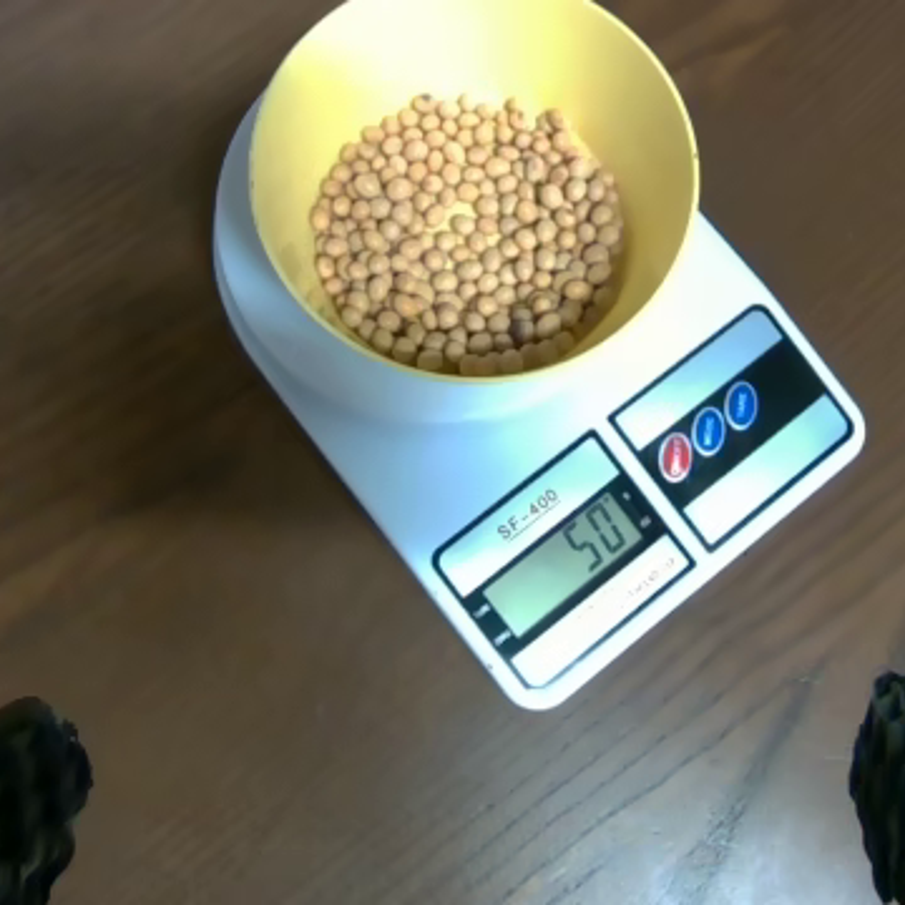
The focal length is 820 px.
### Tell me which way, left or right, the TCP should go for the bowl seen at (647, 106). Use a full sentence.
To reach the bowl seen at (647, 106), the hand has to go right.

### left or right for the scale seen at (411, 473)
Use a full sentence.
Relative to the end effector, the scale seen at (411, 473) falls on the left.

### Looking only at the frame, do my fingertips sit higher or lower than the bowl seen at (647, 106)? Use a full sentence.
The fingertips are lower in the frame.

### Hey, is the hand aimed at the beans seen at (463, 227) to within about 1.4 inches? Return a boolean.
true

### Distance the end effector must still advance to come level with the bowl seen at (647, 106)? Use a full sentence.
Along the gripper's pointing direction, the bowl seen at (647, 106) lies ahead of the fingertips by 7.1 inches.

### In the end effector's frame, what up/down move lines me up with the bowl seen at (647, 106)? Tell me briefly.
Move the gripper 2.3 inches up.

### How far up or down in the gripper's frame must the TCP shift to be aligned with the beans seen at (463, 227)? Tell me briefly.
The gripper should go 0.9 inches up.

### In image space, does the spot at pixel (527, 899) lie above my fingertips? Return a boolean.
False.

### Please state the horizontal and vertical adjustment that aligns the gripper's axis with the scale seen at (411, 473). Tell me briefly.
Shift 0.7 inches left and 1.9 inches down.

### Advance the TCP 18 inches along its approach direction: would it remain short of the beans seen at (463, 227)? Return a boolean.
false

